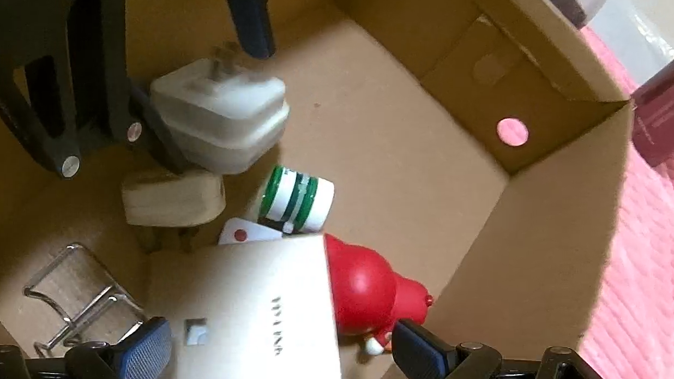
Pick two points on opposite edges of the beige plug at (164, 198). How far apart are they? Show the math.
Real span ≈ 5.0 cm
Edge pixels: (121, 198), (225, 198)
Apparent span = 225 - 121 = 104 px
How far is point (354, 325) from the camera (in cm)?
19.1
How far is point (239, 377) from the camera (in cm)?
16.4
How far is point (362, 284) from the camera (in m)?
0.190
